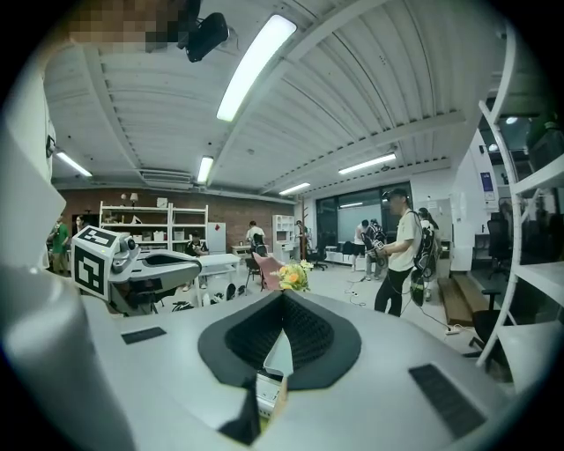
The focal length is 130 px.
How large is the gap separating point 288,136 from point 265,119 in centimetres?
55.7

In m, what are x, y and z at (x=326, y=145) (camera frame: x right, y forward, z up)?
(0.820, 2.309, 1.531)

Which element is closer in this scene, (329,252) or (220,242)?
(220,242)

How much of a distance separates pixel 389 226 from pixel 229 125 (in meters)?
4.530

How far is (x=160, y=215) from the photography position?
303.6cm

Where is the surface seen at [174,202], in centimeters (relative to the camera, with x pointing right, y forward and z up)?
(-329.0, 332.1, 67.0)

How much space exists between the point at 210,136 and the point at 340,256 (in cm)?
474.3

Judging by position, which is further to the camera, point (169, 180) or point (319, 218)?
point (319, 218)

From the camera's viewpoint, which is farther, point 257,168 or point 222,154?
point 257,168

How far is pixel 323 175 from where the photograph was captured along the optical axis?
3783 millimetres

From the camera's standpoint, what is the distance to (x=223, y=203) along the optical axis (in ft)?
13.879

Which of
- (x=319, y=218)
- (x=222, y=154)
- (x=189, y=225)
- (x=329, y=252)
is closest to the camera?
(x=222, y=154)

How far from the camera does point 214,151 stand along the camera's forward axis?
2255 mm

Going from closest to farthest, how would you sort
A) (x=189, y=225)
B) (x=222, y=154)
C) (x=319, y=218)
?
(x=222, y=154), (x=189, y=225), (x=319, y=218)

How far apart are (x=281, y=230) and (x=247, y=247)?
155.7 centimetres

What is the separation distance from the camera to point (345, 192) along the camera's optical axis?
13.830 ft

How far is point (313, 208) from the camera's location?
17.096ft

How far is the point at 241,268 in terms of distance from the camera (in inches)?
154.31

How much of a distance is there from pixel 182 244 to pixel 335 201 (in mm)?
5077

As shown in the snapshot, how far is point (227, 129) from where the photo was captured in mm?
1735

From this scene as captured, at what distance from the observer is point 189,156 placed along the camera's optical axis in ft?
7.410

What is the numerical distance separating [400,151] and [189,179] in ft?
16.450

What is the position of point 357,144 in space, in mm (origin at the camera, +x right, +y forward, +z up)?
(1353, 2074, 1476)
